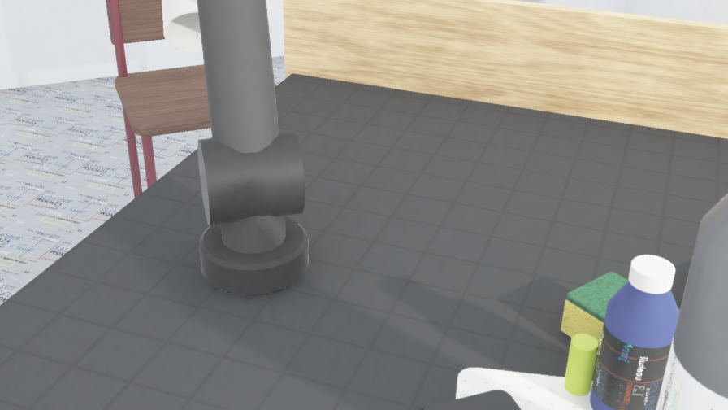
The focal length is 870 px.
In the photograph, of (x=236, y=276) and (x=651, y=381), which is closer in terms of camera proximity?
(x=651, y=381)

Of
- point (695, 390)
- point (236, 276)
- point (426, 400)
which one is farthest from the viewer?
point (236, 276)

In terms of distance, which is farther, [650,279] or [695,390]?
[650,279]

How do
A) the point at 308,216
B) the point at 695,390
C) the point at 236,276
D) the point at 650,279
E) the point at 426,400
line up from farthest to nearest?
the point at 308,216 > the point at 236,276 > the point at 426,400 > the point at 650,279 > the point at 695,390

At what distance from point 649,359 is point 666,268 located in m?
0.068

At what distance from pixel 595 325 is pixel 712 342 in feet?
0.888

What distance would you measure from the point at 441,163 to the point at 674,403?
0.585 m

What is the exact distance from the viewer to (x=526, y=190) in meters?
0.993

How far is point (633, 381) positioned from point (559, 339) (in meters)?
0.120

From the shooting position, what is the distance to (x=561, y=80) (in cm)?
116.8

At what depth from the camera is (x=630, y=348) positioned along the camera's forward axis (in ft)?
2.059

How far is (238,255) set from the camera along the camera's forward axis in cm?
80.2

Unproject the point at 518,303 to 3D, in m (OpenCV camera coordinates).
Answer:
(0.143, 0.090, 0.802)

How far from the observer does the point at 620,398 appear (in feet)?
2.134

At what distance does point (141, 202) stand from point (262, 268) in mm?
234

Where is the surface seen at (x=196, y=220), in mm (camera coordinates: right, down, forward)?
(-179, 16, 925)

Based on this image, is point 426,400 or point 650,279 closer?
point 650,279

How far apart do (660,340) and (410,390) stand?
7.75 inches

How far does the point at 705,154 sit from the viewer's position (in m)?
1.082

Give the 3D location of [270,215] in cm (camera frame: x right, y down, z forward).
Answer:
(-8.6, 1.0, 79.2)

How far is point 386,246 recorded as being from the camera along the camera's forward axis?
88.4cm

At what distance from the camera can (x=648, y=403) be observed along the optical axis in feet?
2.133

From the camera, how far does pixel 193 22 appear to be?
1299 millimetres
